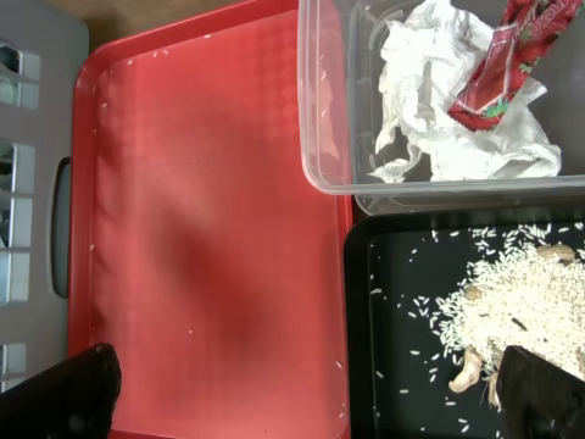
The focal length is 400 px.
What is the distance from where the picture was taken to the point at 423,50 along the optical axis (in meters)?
0.267

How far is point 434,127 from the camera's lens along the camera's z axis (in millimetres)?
261

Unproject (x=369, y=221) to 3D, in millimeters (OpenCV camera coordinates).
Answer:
(59, 1, 299)

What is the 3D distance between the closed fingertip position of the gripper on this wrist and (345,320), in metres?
0.207

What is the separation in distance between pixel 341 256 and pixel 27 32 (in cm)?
37.7

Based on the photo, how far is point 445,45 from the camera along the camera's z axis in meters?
0.261

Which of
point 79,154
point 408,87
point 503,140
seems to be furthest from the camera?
point 79,154

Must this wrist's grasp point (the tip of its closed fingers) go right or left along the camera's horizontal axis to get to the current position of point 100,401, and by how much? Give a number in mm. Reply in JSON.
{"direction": "left", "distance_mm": 46}

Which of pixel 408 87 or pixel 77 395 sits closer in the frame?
pixel 77 395

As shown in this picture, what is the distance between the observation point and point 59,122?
0.418 m

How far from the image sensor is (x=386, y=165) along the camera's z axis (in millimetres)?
299

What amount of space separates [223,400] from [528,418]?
0.307 meters

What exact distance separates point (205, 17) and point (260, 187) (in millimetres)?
173

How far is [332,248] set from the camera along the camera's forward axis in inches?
12.65

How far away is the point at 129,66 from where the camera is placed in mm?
426

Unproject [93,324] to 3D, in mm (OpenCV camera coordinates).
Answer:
(-203, 107, 409)

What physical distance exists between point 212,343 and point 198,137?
192mm

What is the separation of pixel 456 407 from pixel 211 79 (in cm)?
34.9

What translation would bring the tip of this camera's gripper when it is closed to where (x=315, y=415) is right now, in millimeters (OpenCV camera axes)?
(15, 121, 217)

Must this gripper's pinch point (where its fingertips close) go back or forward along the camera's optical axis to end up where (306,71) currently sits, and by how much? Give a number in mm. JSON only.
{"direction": "forward", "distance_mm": 139}

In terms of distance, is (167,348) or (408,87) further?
(167,348)

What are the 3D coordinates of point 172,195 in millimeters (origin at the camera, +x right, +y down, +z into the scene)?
(-116, -23, 387)

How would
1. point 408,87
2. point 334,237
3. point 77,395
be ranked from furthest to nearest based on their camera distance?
point 334,237 → point 408,87 → point 77,395

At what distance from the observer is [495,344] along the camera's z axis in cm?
26.8

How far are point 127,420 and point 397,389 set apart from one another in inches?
10.25

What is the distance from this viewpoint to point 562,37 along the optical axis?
0.272 m
